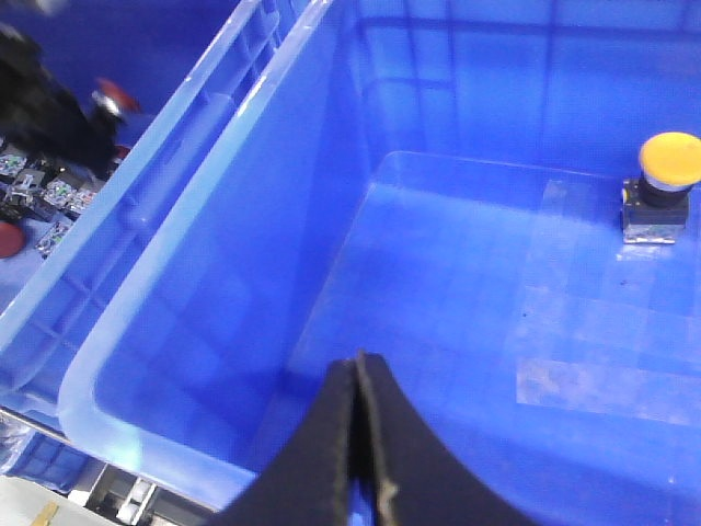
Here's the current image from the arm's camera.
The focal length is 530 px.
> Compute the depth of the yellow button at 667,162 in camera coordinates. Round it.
Roughly 30 cm
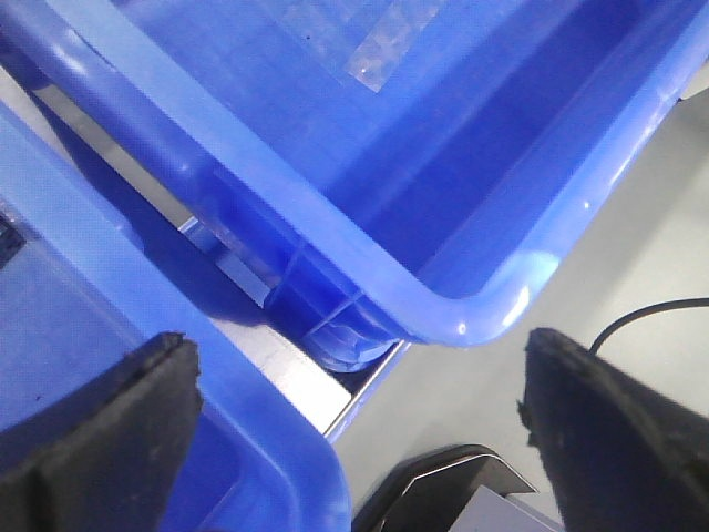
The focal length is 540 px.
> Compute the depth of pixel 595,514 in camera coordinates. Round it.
Roughly 9 cm
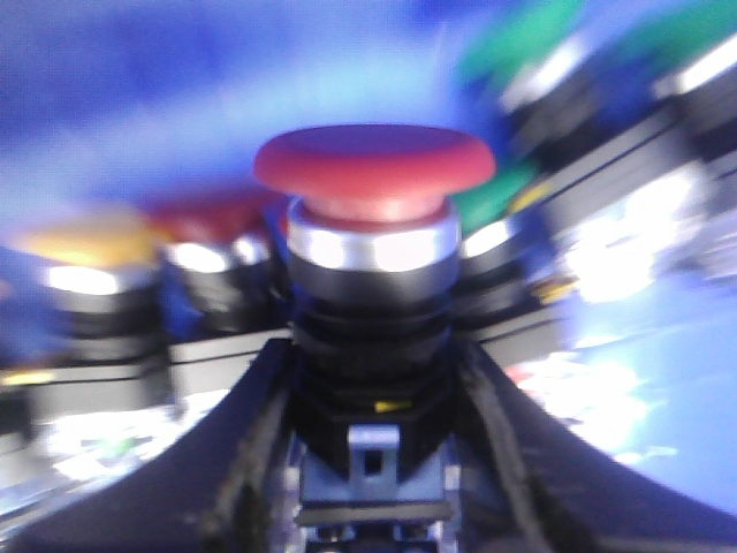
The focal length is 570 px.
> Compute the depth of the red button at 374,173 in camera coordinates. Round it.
Roughly 9 cm
